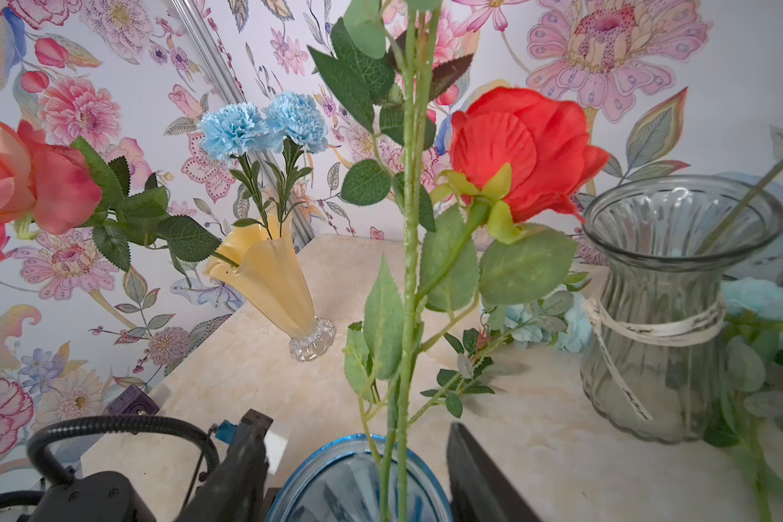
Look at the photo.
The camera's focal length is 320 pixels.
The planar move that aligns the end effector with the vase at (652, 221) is 23.5 centimetres to the right and 0.6 centimetres up.
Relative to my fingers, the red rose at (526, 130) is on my right.
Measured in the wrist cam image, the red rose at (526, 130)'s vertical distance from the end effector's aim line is 7.5 centimetres up.
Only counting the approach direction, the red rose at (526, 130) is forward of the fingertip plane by 10.3 centimetres.
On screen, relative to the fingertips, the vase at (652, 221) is higher.
